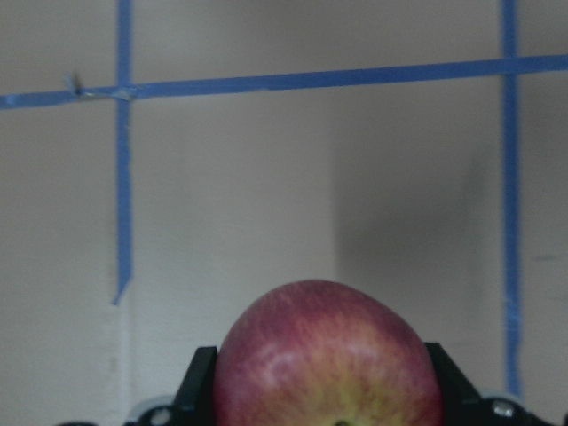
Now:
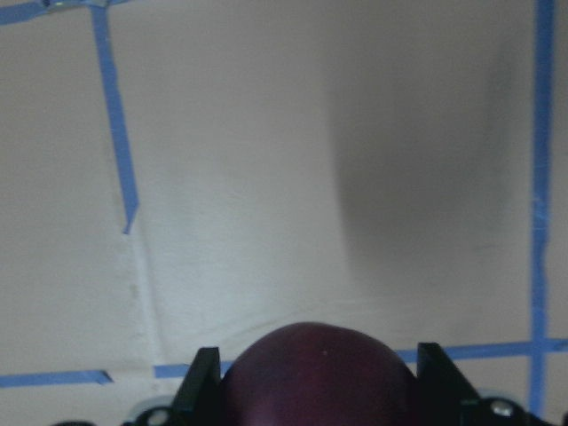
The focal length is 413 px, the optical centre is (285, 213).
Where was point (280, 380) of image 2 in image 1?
moved
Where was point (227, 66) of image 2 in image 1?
[231, 158]
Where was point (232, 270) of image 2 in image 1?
hidden
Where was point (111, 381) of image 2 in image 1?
out of view
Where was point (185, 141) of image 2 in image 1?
[185, 221]
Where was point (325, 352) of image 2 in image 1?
moved
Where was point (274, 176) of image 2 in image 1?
[264, 259]
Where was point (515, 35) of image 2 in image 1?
[483, 153]
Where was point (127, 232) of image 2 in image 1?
[116, 304]
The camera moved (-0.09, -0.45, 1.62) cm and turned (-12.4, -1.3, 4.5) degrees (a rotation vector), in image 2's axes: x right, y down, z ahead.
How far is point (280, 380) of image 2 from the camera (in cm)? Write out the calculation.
Match in image 1: it moved, so can't triangulate
Depth by eye ~ 13.9 cm
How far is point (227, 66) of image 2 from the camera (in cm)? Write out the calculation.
Match in image 1: (231, 158)
Lens distortion: small
Without the rotation = (231, 158) rotated by (12.4, 1.3, -4.5) degrees = (230, 68)
Parallax in x = 230 - 227 = 3 px, too small to triangulate
Depth by eye ~ 23.7 cm
